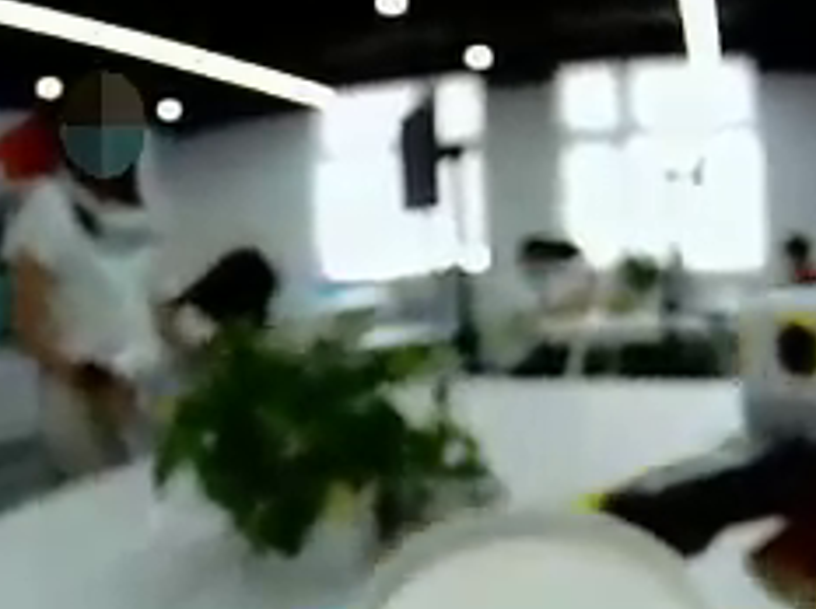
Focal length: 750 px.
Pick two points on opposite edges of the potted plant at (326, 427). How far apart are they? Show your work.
Physical span: about 22.8 cm
Endpoints: (316, 527), (335, 339)
Apparent span = sqrt((335 - 316)^2 + (527 - 339)^2) = 189 px
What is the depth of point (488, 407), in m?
1.801
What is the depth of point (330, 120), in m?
6.261
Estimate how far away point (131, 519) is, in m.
1.034
